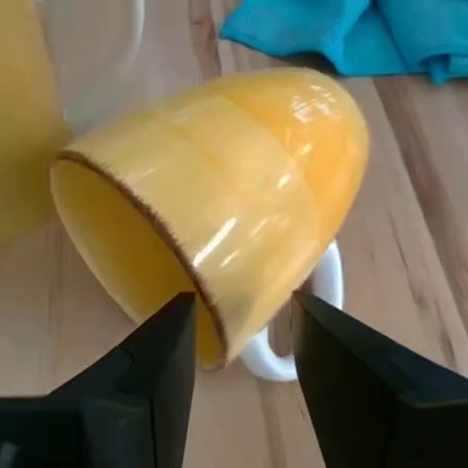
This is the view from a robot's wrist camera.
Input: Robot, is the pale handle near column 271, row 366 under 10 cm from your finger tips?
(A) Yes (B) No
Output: A
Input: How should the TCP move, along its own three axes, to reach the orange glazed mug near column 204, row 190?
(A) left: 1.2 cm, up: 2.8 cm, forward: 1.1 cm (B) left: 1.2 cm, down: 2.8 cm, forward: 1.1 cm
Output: A
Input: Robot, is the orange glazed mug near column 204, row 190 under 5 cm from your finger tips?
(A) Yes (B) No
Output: A
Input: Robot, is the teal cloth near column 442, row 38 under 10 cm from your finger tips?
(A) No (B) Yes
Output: A
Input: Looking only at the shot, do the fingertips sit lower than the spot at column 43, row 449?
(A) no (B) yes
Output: A
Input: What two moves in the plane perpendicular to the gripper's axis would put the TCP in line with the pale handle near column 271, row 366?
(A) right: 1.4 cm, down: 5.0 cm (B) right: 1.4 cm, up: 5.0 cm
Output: A
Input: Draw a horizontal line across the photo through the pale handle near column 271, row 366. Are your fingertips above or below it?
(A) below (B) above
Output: B
